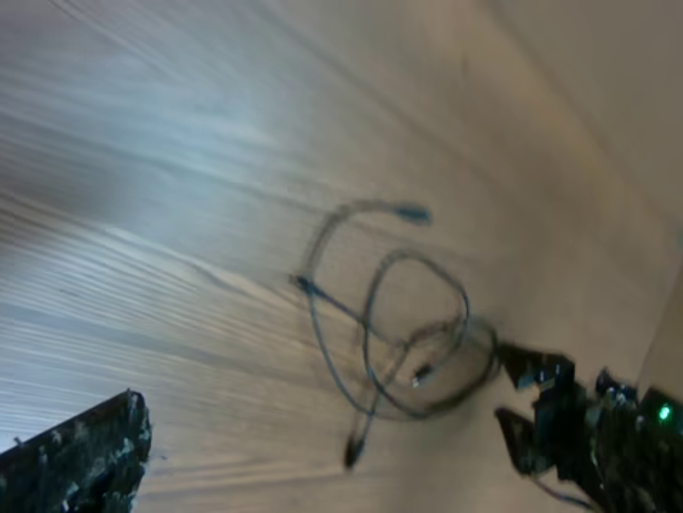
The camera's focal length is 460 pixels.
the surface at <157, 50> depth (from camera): 34.8 centimetres.
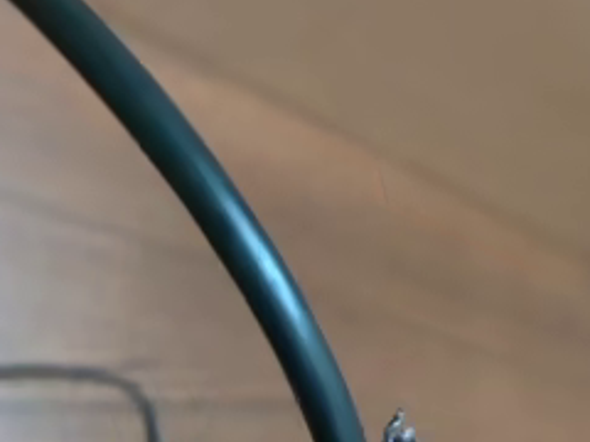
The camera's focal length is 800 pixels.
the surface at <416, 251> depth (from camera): 80.2 centimetres.
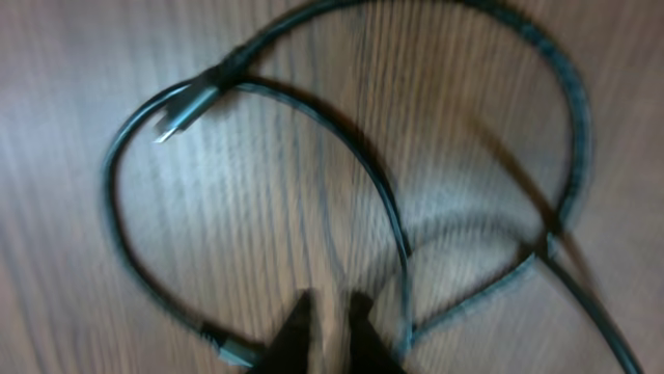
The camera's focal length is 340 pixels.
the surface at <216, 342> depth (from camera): 18.5 centimetres.
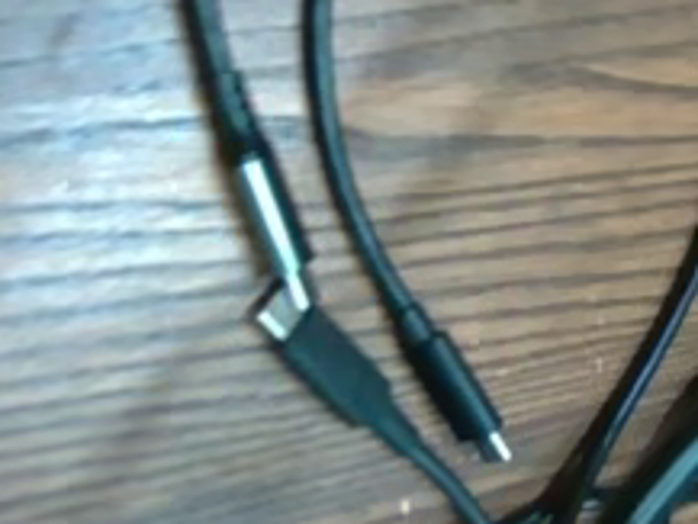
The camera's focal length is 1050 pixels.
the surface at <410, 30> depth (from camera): 21.0 centimetres.
